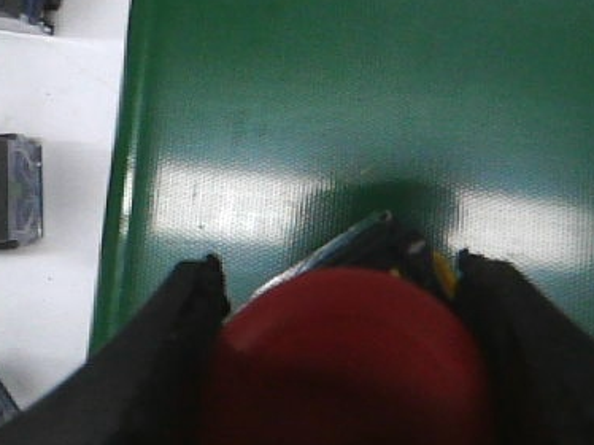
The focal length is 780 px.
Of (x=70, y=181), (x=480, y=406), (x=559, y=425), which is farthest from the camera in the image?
(x=70, y=181)

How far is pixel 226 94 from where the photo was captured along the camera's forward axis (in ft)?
0.646

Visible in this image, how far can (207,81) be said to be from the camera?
0.648ft

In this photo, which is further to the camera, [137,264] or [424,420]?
[137,264]

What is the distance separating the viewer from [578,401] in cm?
7.5

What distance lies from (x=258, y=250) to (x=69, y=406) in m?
0.119

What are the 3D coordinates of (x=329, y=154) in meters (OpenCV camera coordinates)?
(0.008, -0.017, 0.194)

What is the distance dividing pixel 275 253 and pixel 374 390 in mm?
101

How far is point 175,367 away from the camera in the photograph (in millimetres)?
89

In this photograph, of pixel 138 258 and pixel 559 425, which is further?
pixel 138 258

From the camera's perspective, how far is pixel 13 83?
0.275 m

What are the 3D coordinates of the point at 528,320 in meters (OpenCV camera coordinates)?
(0.027, 0.011, 0.092)

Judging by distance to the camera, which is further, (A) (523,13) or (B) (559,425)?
(A) (523,13)

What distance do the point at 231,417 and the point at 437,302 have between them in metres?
0.029

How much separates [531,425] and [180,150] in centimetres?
13.1

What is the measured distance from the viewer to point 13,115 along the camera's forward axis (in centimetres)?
27.5

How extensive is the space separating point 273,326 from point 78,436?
0.032 meters

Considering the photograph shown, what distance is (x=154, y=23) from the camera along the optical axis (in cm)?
19.9

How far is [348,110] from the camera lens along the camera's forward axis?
0.193 metres

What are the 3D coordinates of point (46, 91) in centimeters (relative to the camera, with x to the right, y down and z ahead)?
(-8.7, -4.6, 27.4)

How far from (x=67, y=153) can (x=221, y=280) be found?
0.587ft

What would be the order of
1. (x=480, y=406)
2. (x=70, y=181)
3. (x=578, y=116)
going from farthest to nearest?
(x=70, y=181)
(x=578, y=116)
(x=480, y=406)

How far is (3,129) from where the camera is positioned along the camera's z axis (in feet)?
0.904
